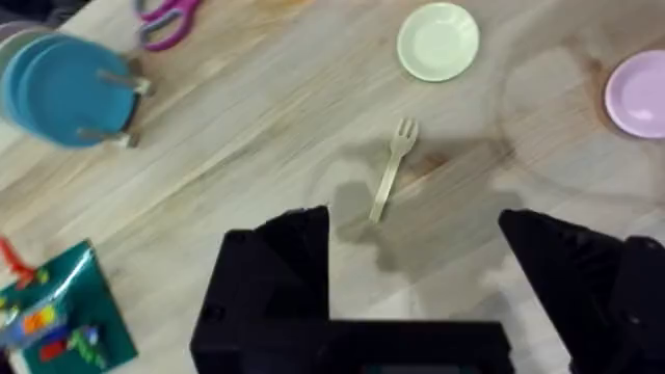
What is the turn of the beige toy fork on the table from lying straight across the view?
~66°.
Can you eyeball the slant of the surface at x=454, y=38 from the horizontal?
~4°.
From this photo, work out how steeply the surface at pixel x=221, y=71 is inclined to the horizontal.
~0°.
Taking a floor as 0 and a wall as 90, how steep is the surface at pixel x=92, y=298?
~1°.
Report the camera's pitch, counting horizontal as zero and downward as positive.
~78°.
